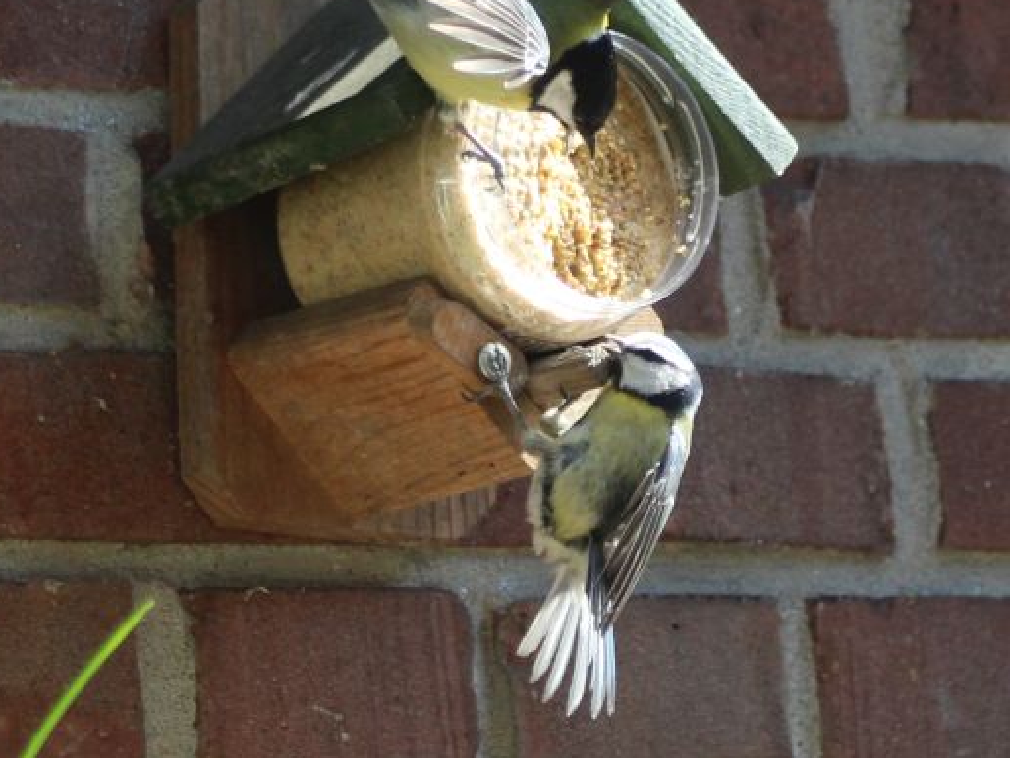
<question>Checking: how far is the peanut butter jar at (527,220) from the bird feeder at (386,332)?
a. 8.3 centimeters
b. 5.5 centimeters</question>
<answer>b.</answer>
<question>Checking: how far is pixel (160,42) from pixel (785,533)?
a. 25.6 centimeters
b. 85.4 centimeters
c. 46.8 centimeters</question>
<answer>a.</answer>
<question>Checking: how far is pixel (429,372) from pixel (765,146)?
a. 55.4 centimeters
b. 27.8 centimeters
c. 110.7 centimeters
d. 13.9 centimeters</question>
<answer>d.</answer>
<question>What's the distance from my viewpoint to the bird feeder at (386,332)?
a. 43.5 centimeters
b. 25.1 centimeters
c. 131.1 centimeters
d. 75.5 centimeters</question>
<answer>c.</answer>
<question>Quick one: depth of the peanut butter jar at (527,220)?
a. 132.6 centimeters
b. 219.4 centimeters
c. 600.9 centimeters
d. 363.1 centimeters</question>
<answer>a.</answer>
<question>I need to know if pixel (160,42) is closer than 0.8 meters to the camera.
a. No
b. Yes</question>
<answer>a.</answer>
